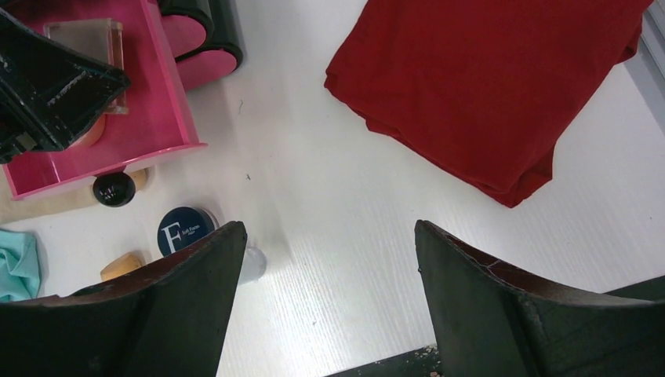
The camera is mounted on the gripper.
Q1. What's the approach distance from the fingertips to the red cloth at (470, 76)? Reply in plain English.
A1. Roughly 7.8 inches ahead of the tips.

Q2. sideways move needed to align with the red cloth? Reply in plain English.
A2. Probably 5.2 inches to the right.

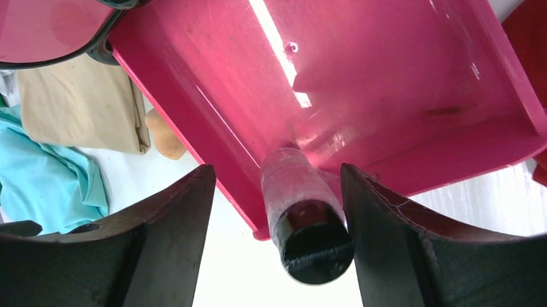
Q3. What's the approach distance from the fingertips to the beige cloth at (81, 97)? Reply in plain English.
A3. Roughly 7.2 inches ahead of the tips.

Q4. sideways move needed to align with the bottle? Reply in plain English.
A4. Probably 0.5 inches to the right.

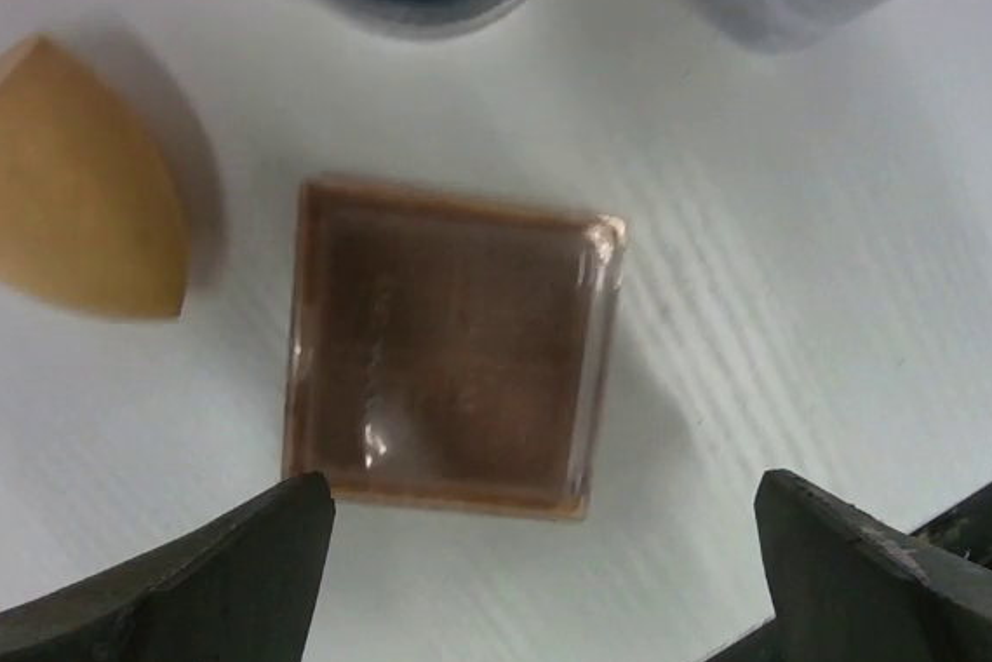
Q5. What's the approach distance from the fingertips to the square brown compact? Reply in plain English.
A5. Roughly 1.5 inches ahead of the tips.

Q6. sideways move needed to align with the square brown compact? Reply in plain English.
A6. Probably 0.7 inches to the left.

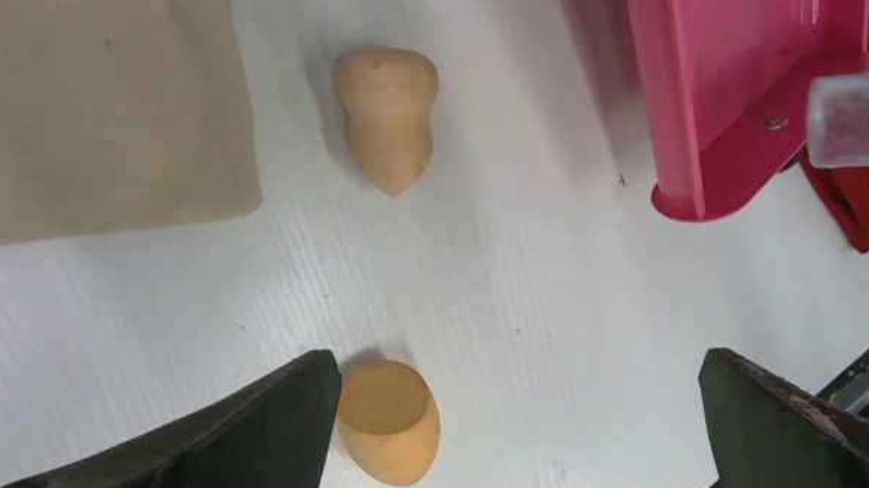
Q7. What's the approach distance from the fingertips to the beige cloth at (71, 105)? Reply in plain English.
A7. Roughly 3.2 inches ahead of the tips.

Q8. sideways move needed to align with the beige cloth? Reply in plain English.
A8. Probably 5.2 inches to the left.

